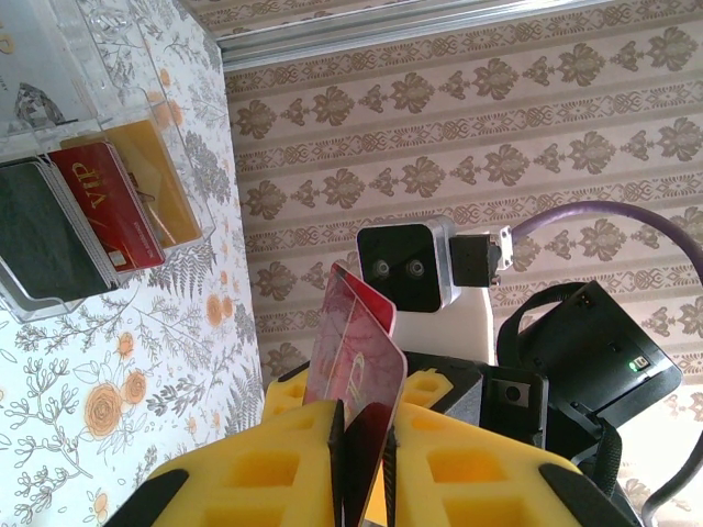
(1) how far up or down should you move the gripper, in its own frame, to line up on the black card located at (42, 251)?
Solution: It's 3.0 cm down.
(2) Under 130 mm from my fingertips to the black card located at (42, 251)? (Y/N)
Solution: N
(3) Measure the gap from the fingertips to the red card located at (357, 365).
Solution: I'd put it at 1.3 cm.
